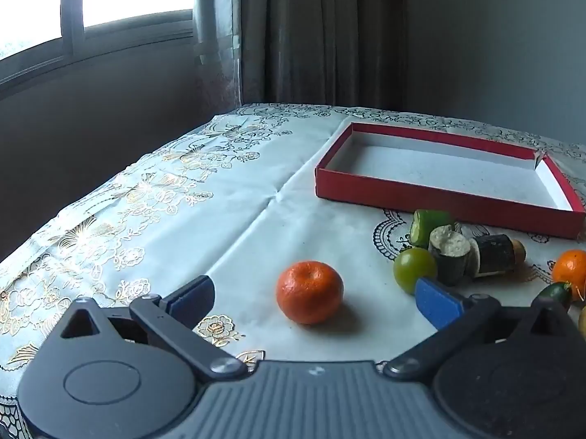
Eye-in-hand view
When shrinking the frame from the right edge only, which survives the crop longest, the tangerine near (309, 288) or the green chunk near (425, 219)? The tangerine.
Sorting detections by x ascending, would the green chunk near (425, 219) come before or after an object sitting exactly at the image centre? After.
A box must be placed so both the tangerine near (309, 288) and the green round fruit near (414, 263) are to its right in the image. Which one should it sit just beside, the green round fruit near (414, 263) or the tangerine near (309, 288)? The tangerine.
